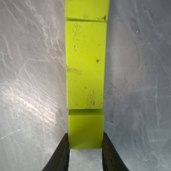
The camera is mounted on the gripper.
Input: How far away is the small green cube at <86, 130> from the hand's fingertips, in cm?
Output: ~2.0 centimetres
